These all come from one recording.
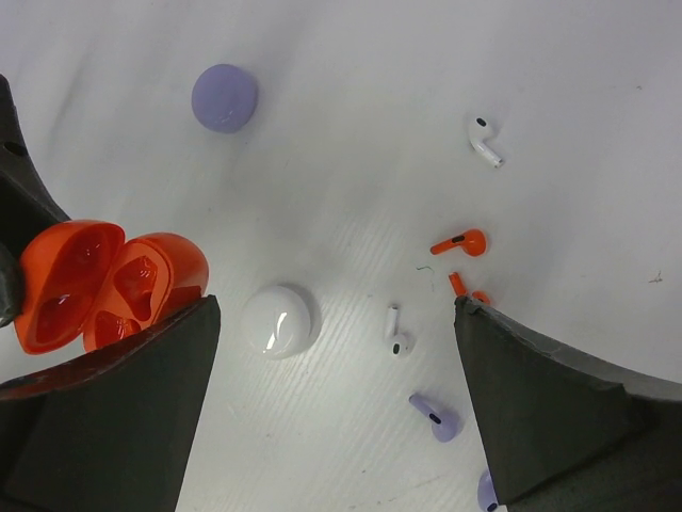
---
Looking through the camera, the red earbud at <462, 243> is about 0.246 m away.
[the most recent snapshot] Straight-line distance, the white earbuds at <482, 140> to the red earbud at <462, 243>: 0.066 m.
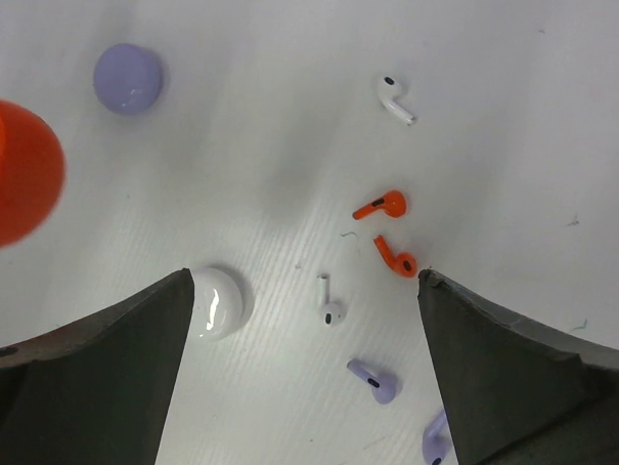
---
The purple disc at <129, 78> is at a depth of 0.274 m.
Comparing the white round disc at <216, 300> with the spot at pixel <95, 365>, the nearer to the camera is the spot at pixel <95, 365>.
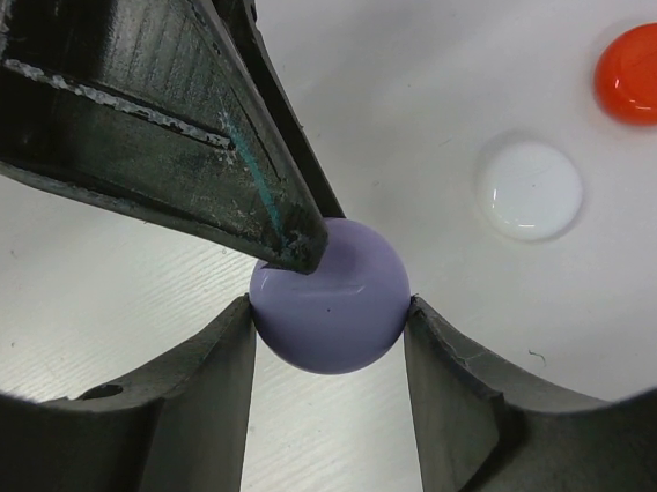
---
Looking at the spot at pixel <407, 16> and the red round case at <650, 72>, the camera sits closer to the red round case at <650, 72>.
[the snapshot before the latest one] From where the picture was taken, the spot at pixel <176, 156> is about 0.283 m away.
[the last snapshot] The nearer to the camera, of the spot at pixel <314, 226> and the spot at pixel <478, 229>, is the spot at pixel <314, 226>.
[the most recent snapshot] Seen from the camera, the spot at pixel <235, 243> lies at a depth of 0.110 m.
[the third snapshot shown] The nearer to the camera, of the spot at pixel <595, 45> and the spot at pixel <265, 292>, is the spot at pixel <265, 292>.
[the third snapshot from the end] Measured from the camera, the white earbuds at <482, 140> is 0.254 m away.
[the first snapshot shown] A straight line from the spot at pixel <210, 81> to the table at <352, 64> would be 0.105 m long.
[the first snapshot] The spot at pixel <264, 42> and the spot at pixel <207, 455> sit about 0.309 m from each other.
